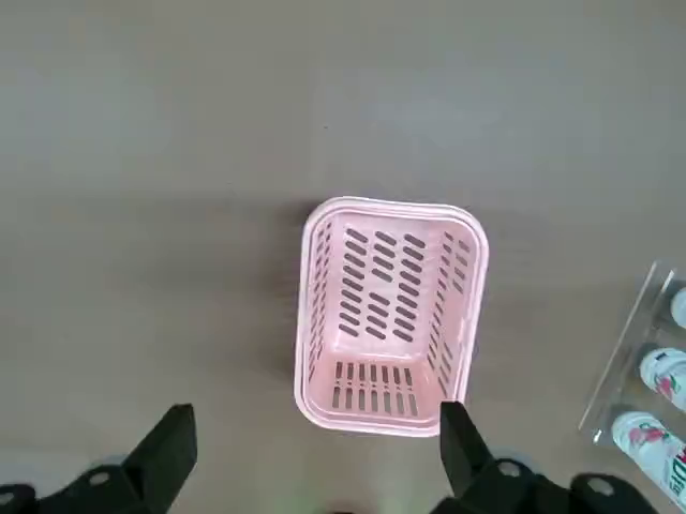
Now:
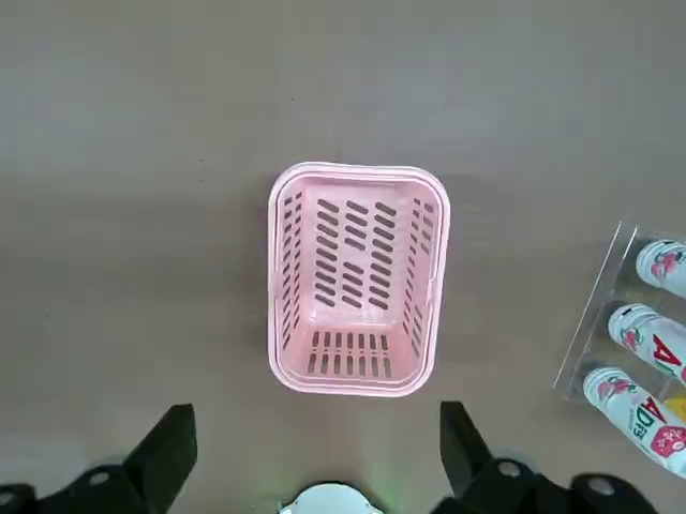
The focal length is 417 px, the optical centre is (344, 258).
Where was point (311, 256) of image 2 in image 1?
[337, 285]
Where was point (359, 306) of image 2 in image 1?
[383, 338]
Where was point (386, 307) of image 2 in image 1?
[410, 340]
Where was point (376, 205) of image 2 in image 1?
[405, 236]
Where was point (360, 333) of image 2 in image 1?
[383, 366]
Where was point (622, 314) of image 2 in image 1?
[656, 358]
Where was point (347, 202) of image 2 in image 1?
[376, 233]
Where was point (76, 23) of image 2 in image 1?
[117, 48]
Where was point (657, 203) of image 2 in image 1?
out of view
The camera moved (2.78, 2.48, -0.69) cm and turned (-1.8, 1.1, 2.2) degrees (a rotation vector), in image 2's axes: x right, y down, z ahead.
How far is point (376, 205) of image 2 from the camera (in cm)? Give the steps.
Same point in image 1: (405, 236)
Lens distortion: small
Corrected for the turn = (405, 236) rotated by (1.8, -1.1, -2.2) degrees = (396, 221)
Parallax in x = 396 - 376 = 20 px
Pixels from centre = 396 - 344 = 52 px
Depth = (focal length × move right - pixels from centre × move ahead) / parallax = (417 × 2.78 - 52 × (-0.69)) / 20 = (1159.26 - (-35.88)) / 20 = 1195.14 / 20 = 59.8 cm
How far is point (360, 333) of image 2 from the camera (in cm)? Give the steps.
Same point in image 1: (383, 366)
Lens distortion: small
Corrected for the turn = (383, 366) rotated by (1.8, -1.1, -2.2) degrees = (379, 351)
Parallax in x = 379 - 360 = 19 px
Pixels from centre = 379 - 344 = 35 px
Depth = (focal length × move right - pixels from centre × move ahead) / parallax = (417 × 2.78 - 35 × (-0.69)) / 19 = (1159.26 - (-24.15)) / 19 = 1183.41 / 19 = 62.3 cm
